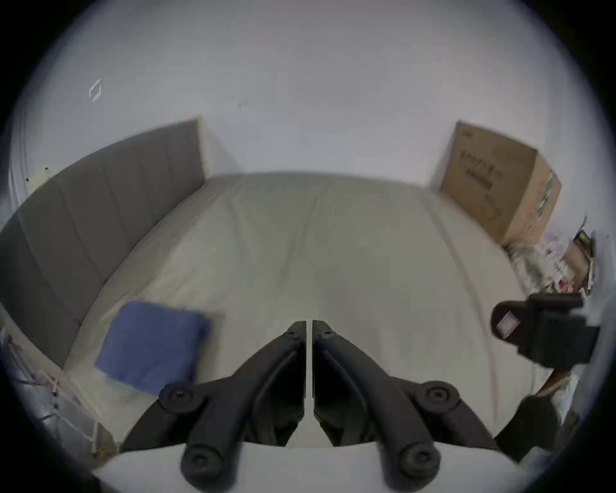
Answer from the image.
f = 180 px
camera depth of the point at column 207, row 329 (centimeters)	27.4
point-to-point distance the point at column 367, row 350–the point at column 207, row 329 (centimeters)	28.0
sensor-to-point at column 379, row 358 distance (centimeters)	25.0
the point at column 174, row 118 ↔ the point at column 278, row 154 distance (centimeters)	70.2
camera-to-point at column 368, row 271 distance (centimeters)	40.4
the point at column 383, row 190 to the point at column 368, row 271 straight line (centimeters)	57.1
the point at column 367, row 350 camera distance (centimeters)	26.4
